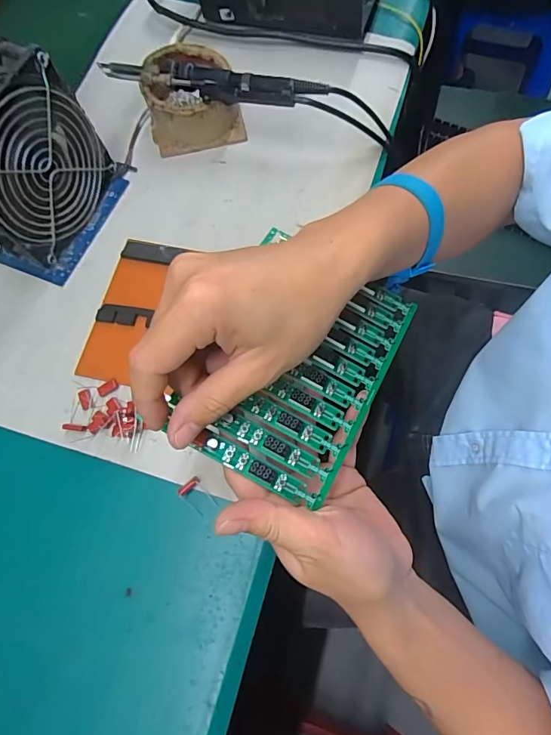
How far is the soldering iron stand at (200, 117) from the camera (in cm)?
41.7
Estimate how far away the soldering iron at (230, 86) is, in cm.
38.1
